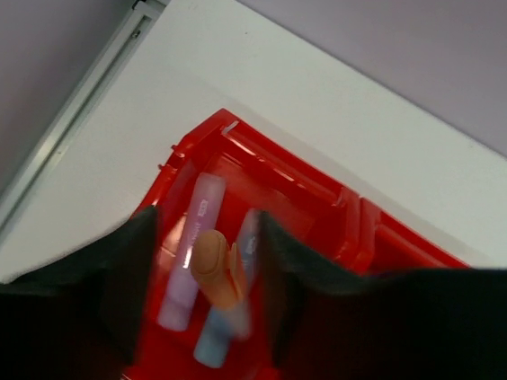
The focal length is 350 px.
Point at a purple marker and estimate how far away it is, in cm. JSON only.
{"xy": [182, 288], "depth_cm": 25.6}
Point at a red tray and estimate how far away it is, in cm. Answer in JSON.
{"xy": [320, 210], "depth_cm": 25.3}
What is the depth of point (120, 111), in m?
0.295
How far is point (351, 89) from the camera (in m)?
0.297
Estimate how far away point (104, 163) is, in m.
0.289
